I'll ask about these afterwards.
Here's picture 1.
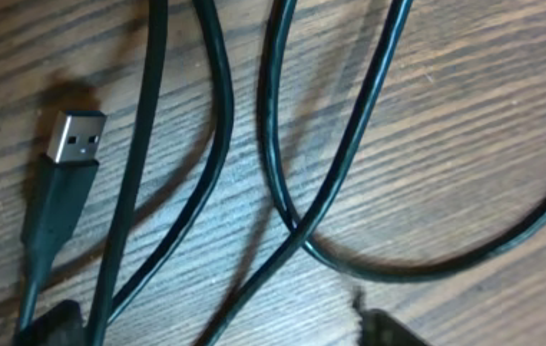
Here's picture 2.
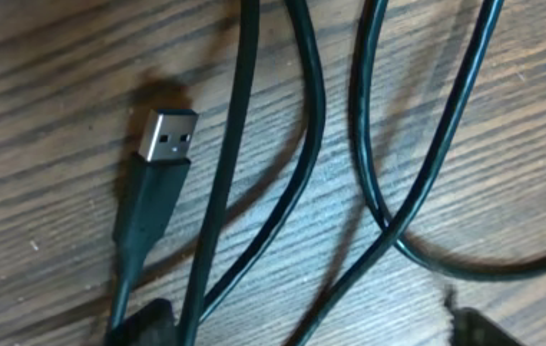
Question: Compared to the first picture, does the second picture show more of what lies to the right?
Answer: no

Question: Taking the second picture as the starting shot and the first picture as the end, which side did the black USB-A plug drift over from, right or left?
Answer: right

